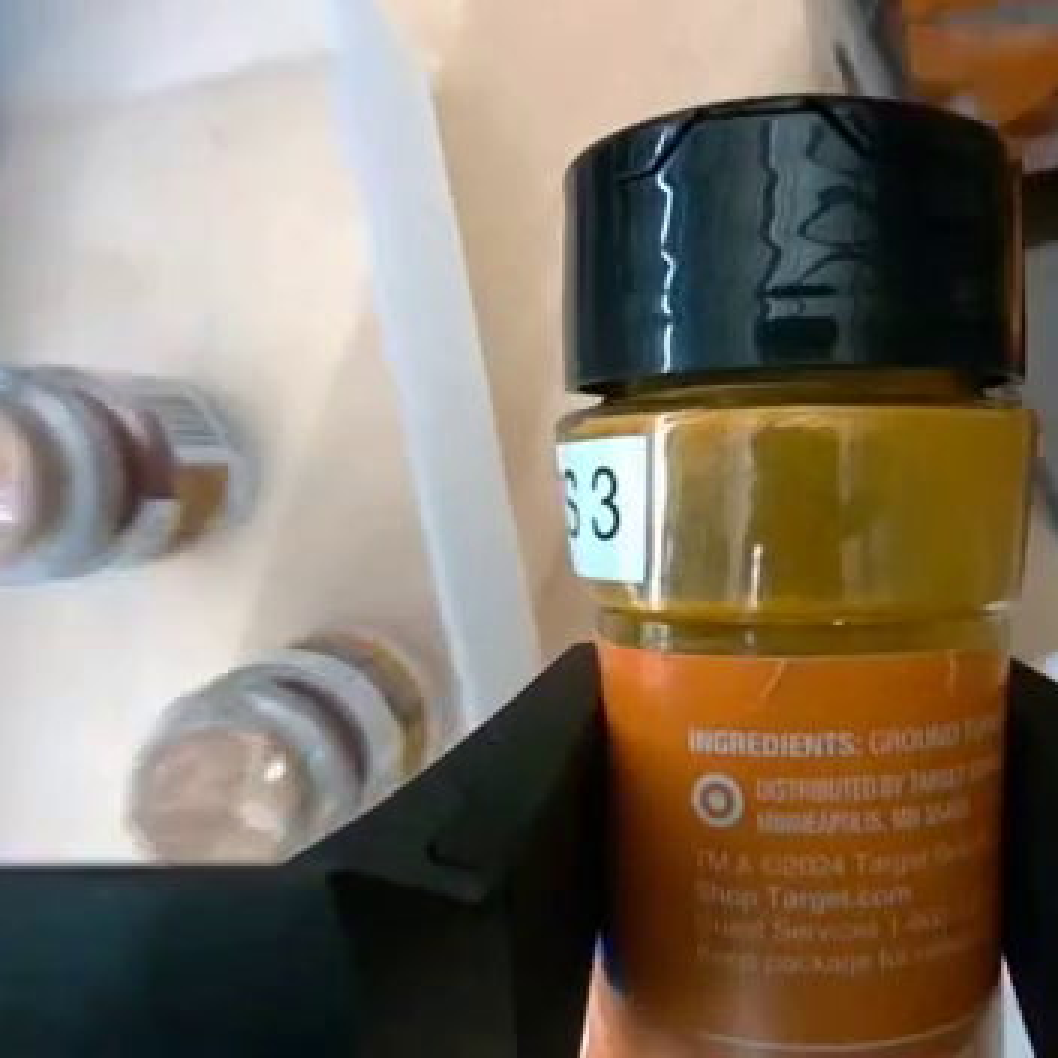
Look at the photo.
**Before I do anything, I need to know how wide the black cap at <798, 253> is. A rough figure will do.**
Approximately 2 cm

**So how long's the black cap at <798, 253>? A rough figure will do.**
Approximately 4 cm

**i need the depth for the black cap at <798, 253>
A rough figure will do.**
Approximately 8 cm

